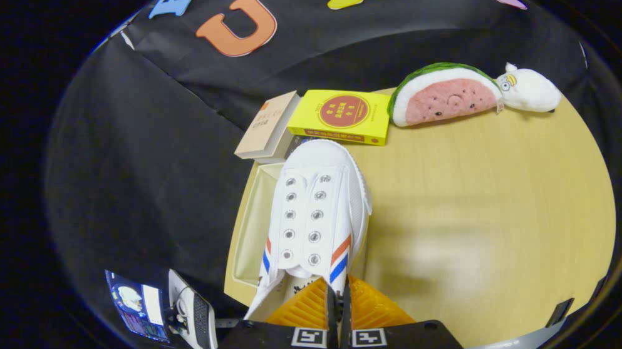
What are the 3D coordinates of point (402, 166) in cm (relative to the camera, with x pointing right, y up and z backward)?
(20.5, 2.3, -42.4)

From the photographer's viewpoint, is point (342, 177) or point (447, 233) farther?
point (447, 233)

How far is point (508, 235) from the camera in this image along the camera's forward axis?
0.687ft

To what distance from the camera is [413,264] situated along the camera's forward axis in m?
0.301

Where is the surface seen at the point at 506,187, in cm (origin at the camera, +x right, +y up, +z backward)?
(37.7, -2.1, -25.4)

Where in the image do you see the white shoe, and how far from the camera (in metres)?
(317, 208), 0.140 metres

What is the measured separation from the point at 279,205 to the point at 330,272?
0.226 ft

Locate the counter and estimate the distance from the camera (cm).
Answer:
(502, 208), 24.2 cm

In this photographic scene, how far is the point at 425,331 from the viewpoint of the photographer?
1.83 inches

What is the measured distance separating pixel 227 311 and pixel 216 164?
983mm

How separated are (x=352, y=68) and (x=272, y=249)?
676mm

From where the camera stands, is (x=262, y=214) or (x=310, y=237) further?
(x=262, y=214)

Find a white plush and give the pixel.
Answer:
(531,89)

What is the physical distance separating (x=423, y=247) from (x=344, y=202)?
28.1 cm

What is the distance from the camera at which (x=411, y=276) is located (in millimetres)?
289

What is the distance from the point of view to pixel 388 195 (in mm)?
409

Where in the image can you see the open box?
(250, 233)

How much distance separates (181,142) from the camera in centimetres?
81.0

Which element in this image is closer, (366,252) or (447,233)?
(447,233)

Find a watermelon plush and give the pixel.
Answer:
(443, 96)

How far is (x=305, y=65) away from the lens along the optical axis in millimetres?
619

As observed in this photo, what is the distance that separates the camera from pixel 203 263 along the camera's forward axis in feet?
2.891
